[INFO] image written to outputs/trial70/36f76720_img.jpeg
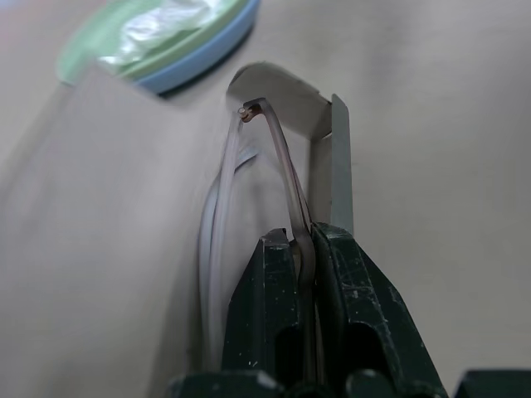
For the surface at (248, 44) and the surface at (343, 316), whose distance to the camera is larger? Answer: The surface at (248, 44) is further.
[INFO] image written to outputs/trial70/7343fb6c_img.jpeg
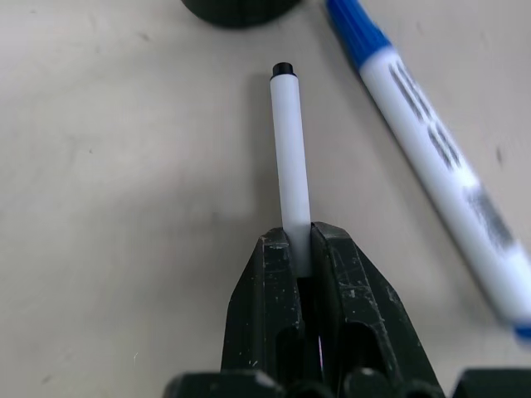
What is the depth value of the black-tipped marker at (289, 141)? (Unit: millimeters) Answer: The camera is 102 mm from the black-tipped marker at (289, 141).
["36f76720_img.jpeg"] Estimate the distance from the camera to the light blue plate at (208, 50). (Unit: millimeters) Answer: That's 213 mm.
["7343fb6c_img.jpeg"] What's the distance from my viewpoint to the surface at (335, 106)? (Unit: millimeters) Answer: About 116 mm.
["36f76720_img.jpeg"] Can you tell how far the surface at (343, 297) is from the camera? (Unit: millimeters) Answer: The surface at (343, 297) sits about 65 mm away.
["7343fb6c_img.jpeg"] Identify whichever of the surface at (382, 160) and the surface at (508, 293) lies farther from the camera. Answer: The surface at (382, 160), I'd say.
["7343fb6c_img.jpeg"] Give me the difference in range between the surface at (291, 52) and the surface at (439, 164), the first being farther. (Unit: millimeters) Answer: Close to 21 mm.
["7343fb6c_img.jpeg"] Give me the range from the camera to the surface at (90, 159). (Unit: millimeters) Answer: 121 mm or so.
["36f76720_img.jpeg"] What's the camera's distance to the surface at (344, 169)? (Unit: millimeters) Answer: Around 127 mm.
